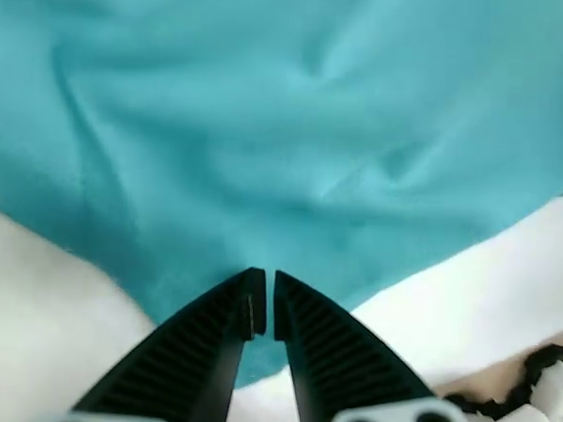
I'm trying to figure out how much farther back the spot at <398, 292> is than the spot at <227, 91>. Any idea (mm)? Answer in a sentence. Answer: Seen from the camera, the spot at <398, 292> lies further off than the spot at <227, 91> by about 60 mm.
Estimate the camera's range to the spot at <319, 335>. Measure in mm. Answer in a sentence. Answer: The scene depth at the spot at <319, 335> is 101 mm.
What's the 3D distance the spot at <35, 34> to the spot at <398, 292> (mm)? Answer in a sentence. Answer: The distance of the spot at <35, 34> from the spot at <398, 292> is about 141 mm.
What's the length of the vector from the spot at <248, 68> to the spot at <227, 91> (mm)? Answer in a sentence. Answer: Measured in 3D, the distance from the spot at <248, 68> to the spot at <227, 91> is 8 mm.
Tell me the distance between the camera and the spot at <35, 34>. Measure in mm. Answer in a sentence. Answer: The spot at <35, 34> is at a depth of 100 mm.
